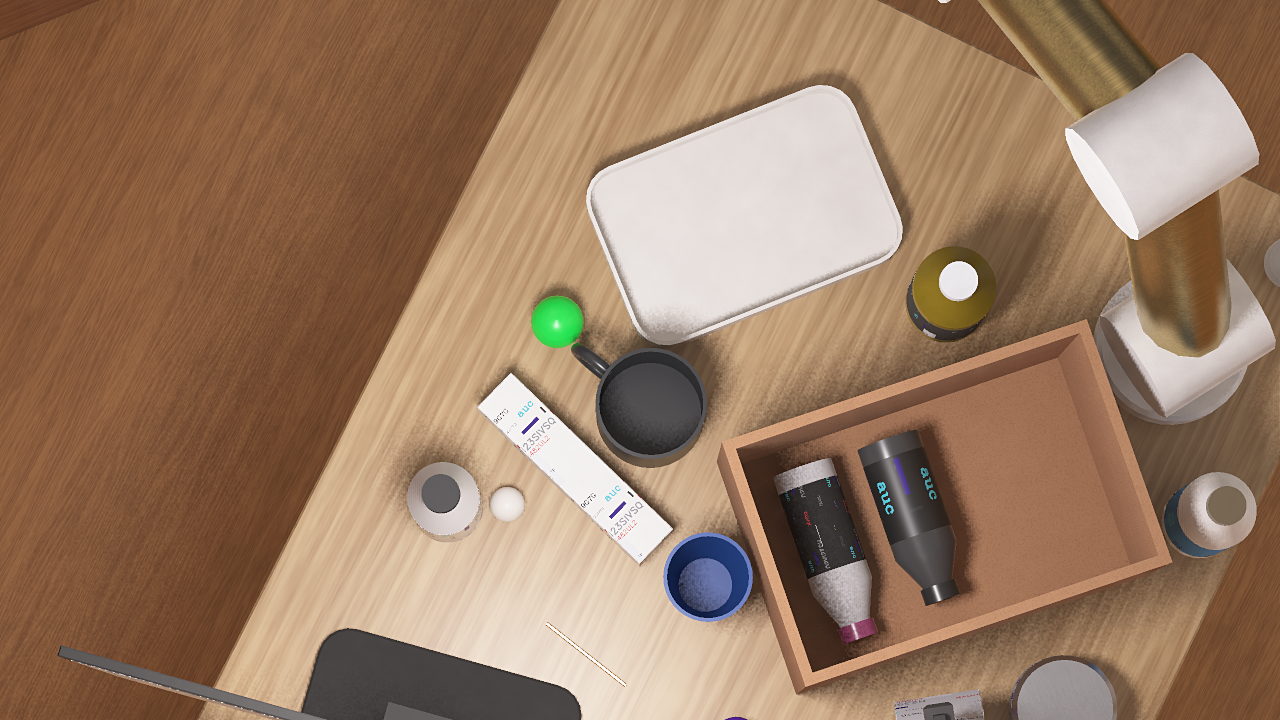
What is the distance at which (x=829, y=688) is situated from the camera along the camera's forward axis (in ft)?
11.136

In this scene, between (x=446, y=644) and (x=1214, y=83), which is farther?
(x=446, y=644)

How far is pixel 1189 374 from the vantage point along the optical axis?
3272 mm

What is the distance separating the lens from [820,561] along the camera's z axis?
3356 mm

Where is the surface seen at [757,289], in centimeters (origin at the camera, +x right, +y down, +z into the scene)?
(9.6, -5.8, 342.8)

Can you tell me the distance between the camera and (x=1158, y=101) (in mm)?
2969

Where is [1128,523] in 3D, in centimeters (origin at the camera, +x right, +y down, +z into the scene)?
(38.9, 13.0, 333.9)

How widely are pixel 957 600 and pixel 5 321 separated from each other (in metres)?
1.143

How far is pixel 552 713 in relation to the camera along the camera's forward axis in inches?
133.11

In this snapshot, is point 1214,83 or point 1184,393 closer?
point 1214,83

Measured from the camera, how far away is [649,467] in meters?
3.410

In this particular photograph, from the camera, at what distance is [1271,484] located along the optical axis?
4.082 meters

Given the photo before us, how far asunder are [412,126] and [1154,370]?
1.085m

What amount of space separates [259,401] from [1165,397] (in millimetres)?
1127

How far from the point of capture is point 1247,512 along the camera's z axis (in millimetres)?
3282

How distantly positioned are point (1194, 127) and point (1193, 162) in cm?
2.5
